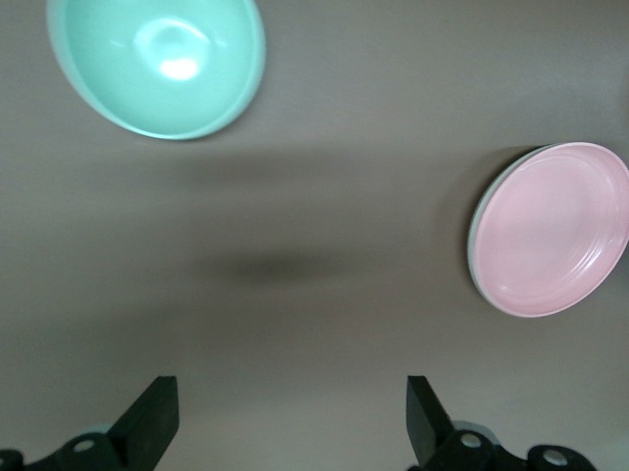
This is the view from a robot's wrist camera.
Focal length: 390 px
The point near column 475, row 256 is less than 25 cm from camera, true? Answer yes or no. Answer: No.
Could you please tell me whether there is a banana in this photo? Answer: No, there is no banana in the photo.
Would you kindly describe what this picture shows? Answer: A gripper's two black fingers reach over a plain greyish surface holding a shiny mint-green bowl-like dish and a pink plate stacked on a paler one.
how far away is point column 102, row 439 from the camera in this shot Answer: Roughly 10.7 cm.
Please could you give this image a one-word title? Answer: Tableware
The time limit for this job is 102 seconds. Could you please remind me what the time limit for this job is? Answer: The time limit for this job is 102 seconds.
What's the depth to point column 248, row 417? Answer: I'd estimate 43.9 cm.
